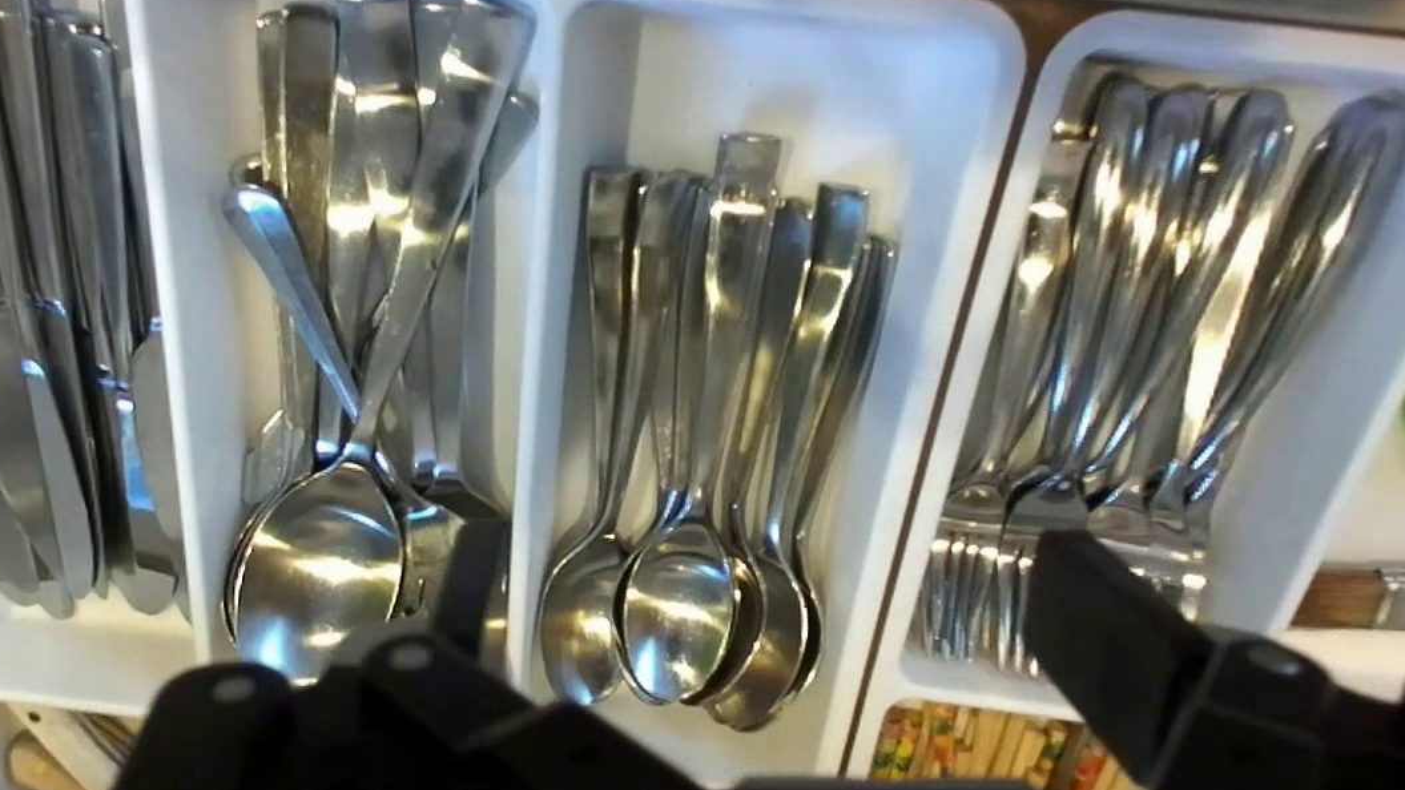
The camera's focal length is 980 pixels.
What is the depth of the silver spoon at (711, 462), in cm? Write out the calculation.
Physical size ≈ 19.6 cm
Opposite edges: (672, 699), (766, 138)
Size in the image = √((766 − 672)² + (699 − 138)²) = 569 px
Distance = focal length × physical size / size in the image = 980 × 19.6 / 569 = 33.8 cm
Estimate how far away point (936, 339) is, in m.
0.286
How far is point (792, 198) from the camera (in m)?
0.308
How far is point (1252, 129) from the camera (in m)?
0.282
